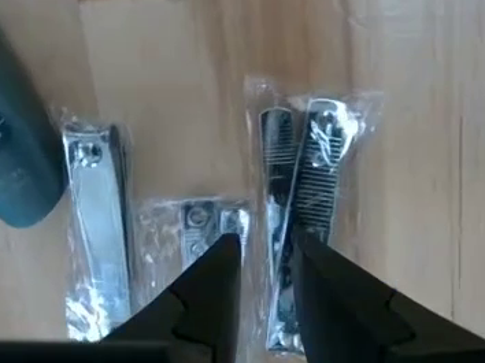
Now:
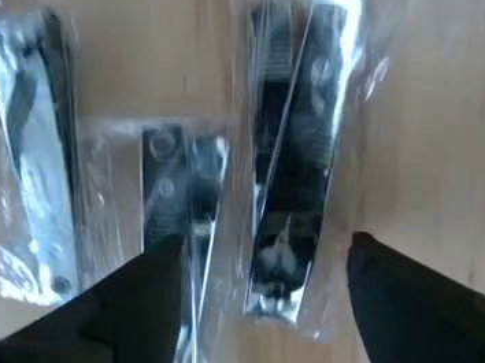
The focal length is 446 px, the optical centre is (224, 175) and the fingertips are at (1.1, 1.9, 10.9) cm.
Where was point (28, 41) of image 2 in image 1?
[96, 147]
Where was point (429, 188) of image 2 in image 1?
[410, 243]
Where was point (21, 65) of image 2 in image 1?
[90, 164]
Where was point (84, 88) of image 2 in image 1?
[136, 177]
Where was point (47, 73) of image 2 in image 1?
[109, 169]
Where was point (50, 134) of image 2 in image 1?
[111, 212]
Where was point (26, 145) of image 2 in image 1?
[93, 221]
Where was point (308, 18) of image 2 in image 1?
[306, 120]
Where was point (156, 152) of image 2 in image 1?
[193, 222]
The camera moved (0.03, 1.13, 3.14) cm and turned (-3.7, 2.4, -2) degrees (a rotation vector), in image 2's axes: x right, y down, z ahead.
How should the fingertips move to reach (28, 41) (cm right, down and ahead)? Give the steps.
Match in image 1: (96, 147)
Lens distortion: small
With the camera's turn undone = (96, 147) rotated by (3.7, -2.4, 2) degrees = (76, 112)
Parallax in y = 112 - 41 = 71 px
Pixels from centre = 112 - 175 = -63 px
Depth = (focal length * move down - pixels from centre * move ahead) / parallax = (446 * 1.13 - (-63) * 3.14) / 71 = (503.98 - (-197.82)) / 71 = 701.8 / 71 = 9.9 cm
Right of the camera = (x - centre x) * depth / focal length = (28 - 224) * 9.9 / 446 = -4.4 cm
Down from the camera = (y - centre y) * depth / focal length = (41 - 175) * 9.9 / 446 = -3.0 cm
From the fingertips = (right, down, depth) - fingertips = (-4.4, -3.0, 9.9) - (1.1, 1.9, 10.9) = (-5.5, -4.9, -1.0) cm
If I closed now, would that point be between the fingertips? no
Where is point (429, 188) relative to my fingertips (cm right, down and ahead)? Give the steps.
Match in image 1: (410, 243)
Lens distortion: small
With the camera's turn undone = (410, 243) rotated by (3.7, -2.4, 2) degrees = (385, 219)
Parallax in x = 385 - 429 = -44 px
Pixels from centre = 385 - 224 = 161 px
Depth = (focal length * move right - pixels from centre * move ahead) / parallax = (446 * 0.03 - 161 * 3.14) / (-44) = (13.38 - 505.54) / (-44) = -492.16 / (-44) = 11.2 cm
Right of the camera = (x - centre x) * depth / focal length = (429 - 224) * 11.2 / 446 = 5.1 cm
Down from the camera = (y - centre y) * depth / focal length = (188 - 175) * 11.2 / 446 = 0.3 cm
From the fingertips = (right, down, depth) - fingertips = (5.1, 0.3, 11.2) - (1.1, 1.9, 10.9) = (4.0, -1.6, 0.3) cm
If I closed now, would that point be between the fingertips? maybe
